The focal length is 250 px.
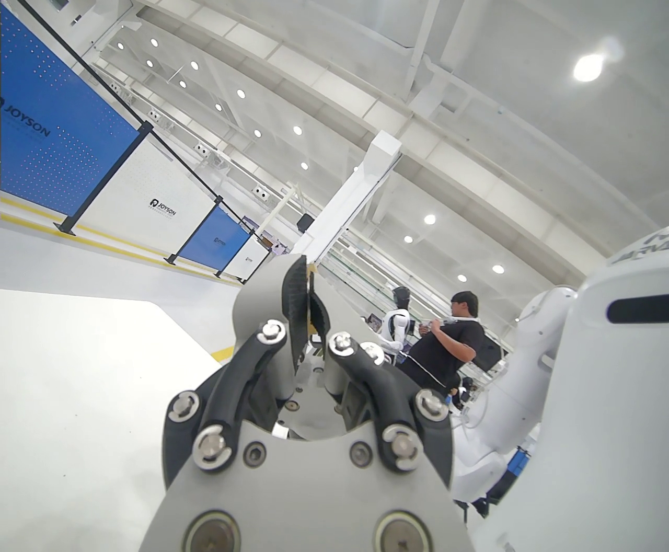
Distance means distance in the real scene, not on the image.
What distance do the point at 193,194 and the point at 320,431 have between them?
3.632 metres

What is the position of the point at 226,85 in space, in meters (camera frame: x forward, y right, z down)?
(6.763, -2.538, -5.426)

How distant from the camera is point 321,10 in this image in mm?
5137

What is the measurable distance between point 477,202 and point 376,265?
9.921ft

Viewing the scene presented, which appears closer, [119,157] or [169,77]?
[119,157]

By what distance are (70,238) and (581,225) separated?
8621 mm

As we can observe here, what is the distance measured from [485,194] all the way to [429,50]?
3.081 meters

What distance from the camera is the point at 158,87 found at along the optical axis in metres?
7.250

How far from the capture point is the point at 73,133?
1692mm

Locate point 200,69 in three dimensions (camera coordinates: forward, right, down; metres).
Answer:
(6.726, -3.289, -5.939)

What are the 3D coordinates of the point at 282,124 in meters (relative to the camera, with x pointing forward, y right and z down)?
(6.897, -0.953, -4.348)

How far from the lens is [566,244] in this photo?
5.186m

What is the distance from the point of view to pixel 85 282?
5.573 feet

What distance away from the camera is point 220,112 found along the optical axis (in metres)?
7.435

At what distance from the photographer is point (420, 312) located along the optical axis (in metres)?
7.292

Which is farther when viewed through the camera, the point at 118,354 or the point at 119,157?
the point at 119,157

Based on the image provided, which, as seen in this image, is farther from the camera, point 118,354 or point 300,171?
point 300,171

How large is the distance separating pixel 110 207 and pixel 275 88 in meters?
5.898

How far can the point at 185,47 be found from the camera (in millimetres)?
6382

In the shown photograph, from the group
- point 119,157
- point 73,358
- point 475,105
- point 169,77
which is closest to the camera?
point 73,358

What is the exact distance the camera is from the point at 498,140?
5.052m

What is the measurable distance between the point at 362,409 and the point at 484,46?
620.8cm

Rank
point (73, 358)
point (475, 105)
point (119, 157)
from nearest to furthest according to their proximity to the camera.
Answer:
point (73, 358) → point (119, 157) → point (475, 105)
